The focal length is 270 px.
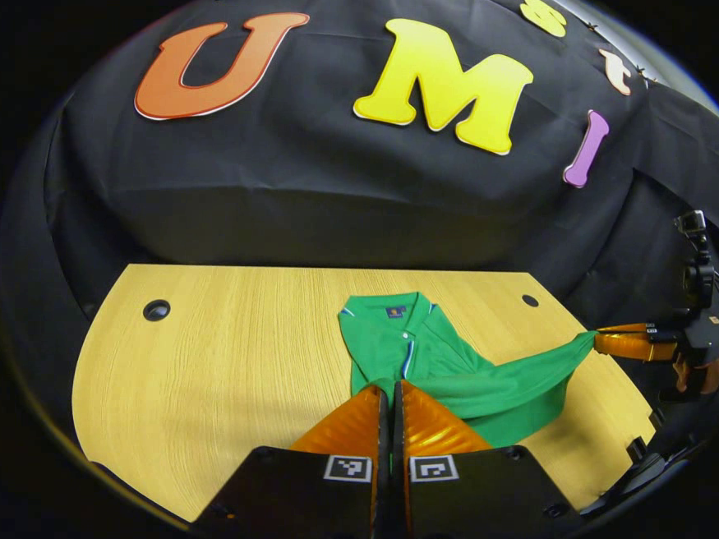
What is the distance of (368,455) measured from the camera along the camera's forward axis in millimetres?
71

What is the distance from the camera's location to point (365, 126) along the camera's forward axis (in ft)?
1.263

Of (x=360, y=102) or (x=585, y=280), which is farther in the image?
(x=585, y=280)

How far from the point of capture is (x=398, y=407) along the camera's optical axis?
10.6 cm

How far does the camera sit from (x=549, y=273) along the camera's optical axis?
67.9 cm

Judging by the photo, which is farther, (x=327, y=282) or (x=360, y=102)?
(x=327, y=282)

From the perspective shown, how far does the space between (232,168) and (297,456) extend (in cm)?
45.4

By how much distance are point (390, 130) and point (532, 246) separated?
516 millimetres

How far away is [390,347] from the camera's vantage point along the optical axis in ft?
1.262

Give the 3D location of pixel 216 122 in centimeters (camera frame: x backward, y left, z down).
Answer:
(-32.0, 24.5, -27.2)

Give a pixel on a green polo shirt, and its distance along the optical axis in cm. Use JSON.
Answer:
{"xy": [437, 357], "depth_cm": 36.8}

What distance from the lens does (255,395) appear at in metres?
0.277

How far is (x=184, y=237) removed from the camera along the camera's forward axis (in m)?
0.426

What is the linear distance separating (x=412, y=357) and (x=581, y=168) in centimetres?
67.1

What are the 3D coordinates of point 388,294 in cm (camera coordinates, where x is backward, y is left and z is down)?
(-50.9, -5.6, 5.6)

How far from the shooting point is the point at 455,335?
1.333 ft

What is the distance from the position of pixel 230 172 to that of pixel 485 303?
0.560m

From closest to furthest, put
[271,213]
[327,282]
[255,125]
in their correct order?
[255,125] → [271,213] → [327,282]

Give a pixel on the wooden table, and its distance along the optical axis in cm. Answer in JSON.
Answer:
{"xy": [224, 366], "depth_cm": 30.7}
